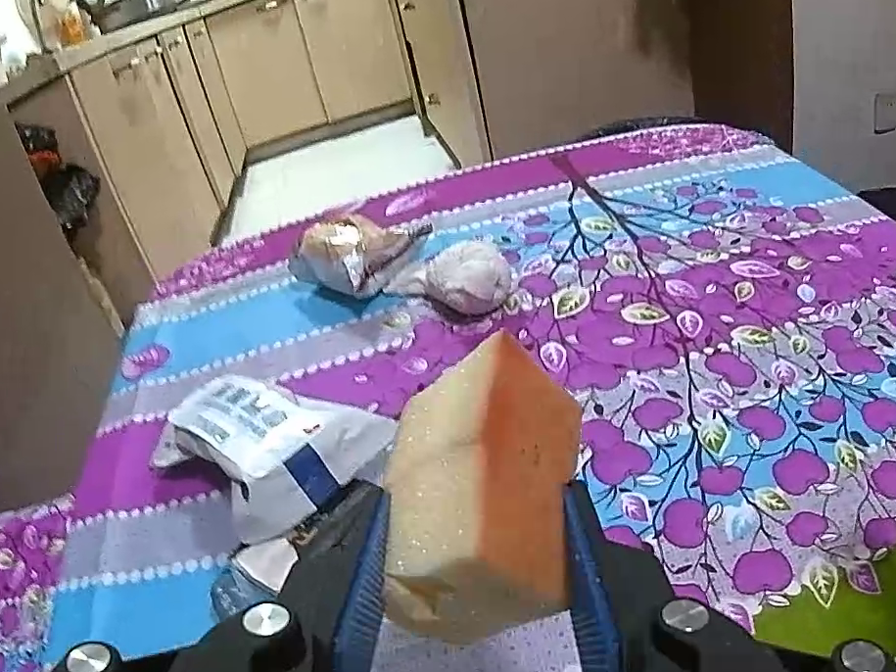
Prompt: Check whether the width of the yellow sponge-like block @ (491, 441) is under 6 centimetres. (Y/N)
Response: Y

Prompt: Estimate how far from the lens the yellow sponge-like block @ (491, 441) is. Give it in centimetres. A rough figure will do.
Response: 10 centimetres

